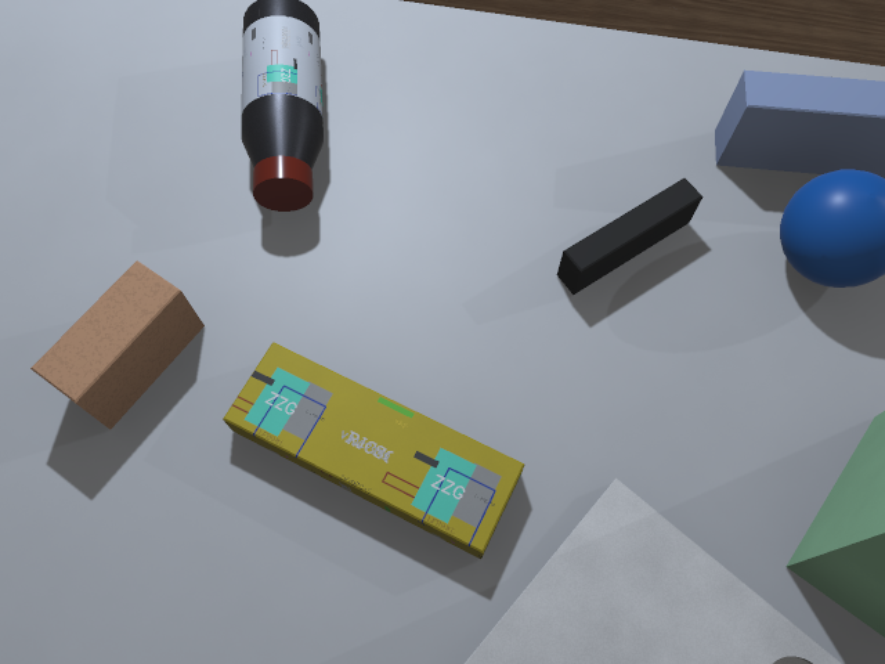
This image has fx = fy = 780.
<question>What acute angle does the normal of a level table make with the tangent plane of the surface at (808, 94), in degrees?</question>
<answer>90</answer>
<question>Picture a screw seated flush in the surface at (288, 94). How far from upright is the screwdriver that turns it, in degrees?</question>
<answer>18</answer>
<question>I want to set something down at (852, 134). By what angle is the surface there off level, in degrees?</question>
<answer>90</answer>
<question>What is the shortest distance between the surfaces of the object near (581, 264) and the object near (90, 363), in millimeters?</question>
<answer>179</answer>
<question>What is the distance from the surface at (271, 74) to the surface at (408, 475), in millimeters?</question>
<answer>217</answer>
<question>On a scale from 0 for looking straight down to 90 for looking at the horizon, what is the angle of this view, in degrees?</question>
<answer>24</answer>
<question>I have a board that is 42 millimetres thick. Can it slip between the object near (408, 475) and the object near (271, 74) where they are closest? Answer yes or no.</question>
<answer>Yes.</answer>
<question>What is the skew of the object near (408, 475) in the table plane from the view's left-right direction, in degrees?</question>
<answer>27</answer>
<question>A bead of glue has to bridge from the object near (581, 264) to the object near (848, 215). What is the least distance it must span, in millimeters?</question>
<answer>39</answer>
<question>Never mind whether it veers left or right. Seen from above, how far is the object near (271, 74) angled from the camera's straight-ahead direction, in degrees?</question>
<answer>5</answer>
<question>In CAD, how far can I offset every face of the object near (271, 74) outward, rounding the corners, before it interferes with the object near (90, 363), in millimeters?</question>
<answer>64</answer>
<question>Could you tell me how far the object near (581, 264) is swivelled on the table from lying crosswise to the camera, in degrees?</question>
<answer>34</answer>
